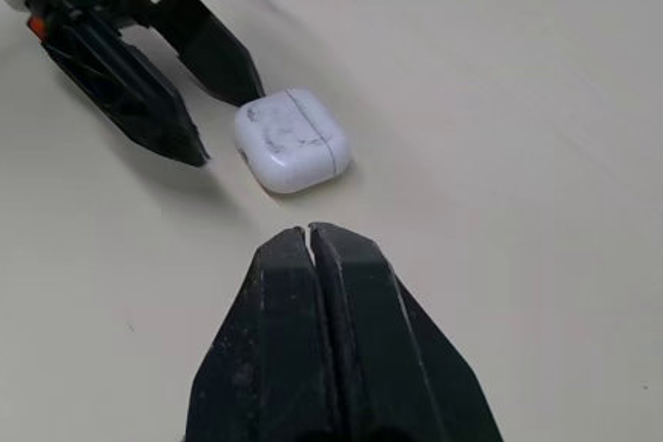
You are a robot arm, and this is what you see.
gripper aperture needed for the case seen at column 293, row 138? Roughly is fine. About 4 centimeters across.
